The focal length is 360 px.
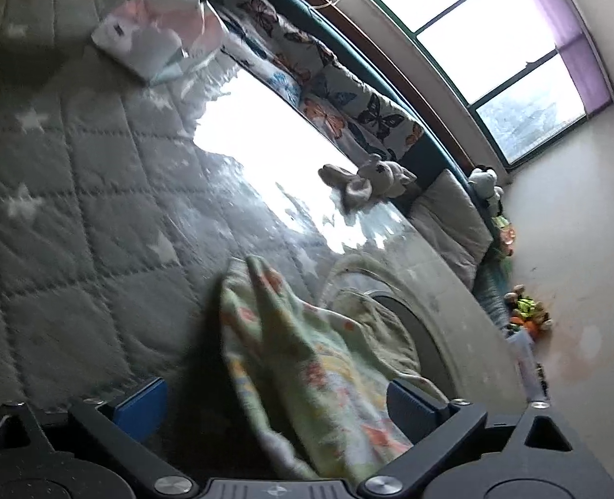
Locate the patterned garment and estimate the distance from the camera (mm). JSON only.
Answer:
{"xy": [306, 365], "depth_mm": 179}

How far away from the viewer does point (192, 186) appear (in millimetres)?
244

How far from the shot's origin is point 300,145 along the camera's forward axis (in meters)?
0.431

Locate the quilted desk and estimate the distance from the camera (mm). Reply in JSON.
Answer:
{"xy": [34, 254], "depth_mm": 134}

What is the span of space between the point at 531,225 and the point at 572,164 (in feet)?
2.161

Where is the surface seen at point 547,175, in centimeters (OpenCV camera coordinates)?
(187.3, -63.1, 231.5)

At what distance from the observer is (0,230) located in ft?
0.408

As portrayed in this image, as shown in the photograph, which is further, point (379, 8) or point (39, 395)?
point (379, 8)

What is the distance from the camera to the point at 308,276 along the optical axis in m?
0.292

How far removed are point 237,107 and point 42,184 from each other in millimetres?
252

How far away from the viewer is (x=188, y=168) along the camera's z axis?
252 millimetres

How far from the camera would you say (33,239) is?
137 millimetres

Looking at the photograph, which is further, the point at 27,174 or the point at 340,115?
the point at 340,115

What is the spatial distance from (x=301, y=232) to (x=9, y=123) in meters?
0.248

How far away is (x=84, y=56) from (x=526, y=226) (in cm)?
268.6

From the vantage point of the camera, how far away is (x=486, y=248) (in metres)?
2.020

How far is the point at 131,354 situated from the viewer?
149 mm

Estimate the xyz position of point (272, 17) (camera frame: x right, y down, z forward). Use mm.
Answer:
(-126, -1024, 1341)
